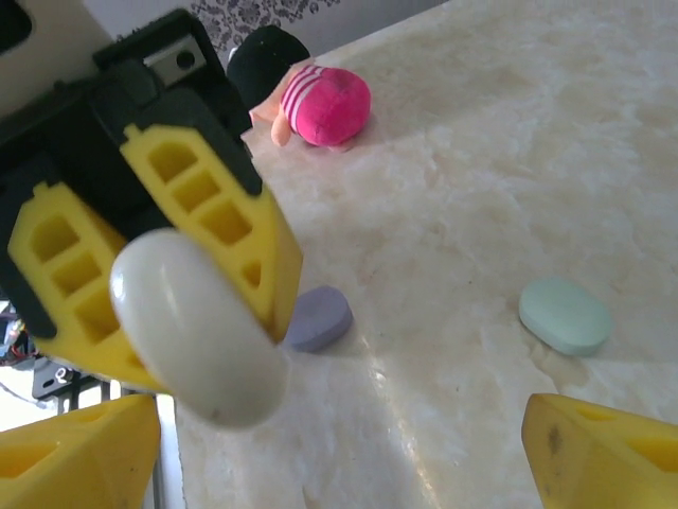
Suppose a robot drags the white case at [196, 323] a little to the right. Relative to the image, is that away from the centre or toward the centre? Answer: Toward the centre.
If I flick the white case at [196, 323] sideways toward whichever left-or-right border of the image is closest, does it go left or right? Answer: Left.
